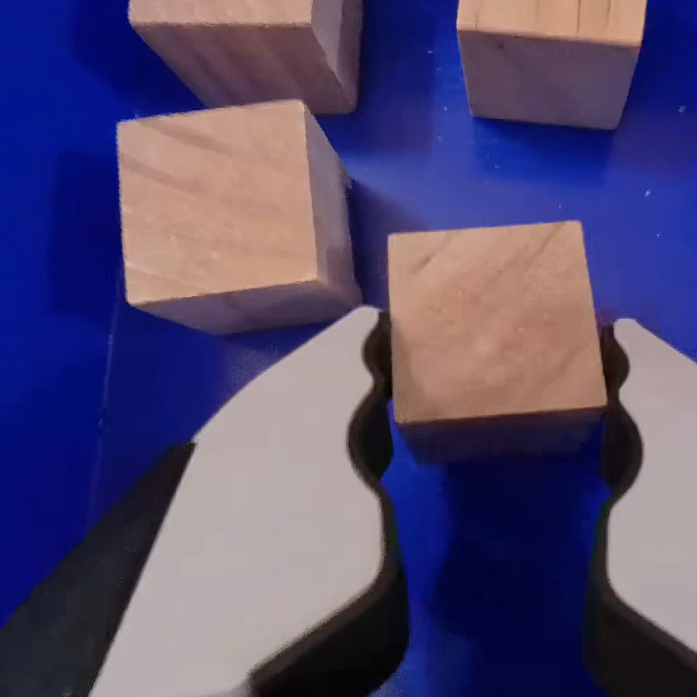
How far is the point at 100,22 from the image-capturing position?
186 mm

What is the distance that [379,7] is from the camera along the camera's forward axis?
0.186 meters

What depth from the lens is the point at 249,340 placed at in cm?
18.2

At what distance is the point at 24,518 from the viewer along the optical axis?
167 millimetres

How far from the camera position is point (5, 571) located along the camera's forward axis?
162 millimetres

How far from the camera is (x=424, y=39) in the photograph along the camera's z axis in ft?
0.594

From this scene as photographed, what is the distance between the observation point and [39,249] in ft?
0.556

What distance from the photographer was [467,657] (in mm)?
156
